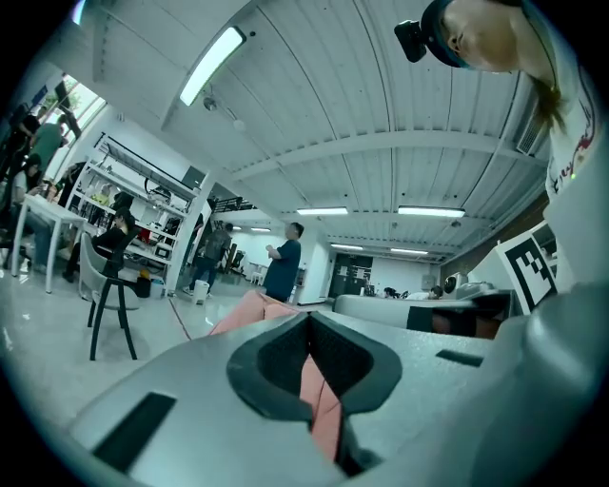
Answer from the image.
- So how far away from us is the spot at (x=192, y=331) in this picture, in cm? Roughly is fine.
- 130 centimeters.
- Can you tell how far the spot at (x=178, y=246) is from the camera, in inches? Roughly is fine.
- 86 inches.
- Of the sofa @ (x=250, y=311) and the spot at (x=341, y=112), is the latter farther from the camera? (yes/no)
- Yes.
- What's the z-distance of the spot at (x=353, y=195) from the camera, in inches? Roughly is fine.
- 116 inches.
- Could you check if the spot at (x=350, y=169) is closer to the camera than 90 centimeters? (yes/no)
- No.
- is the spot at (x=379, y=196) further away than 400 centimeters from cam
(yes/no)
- No.
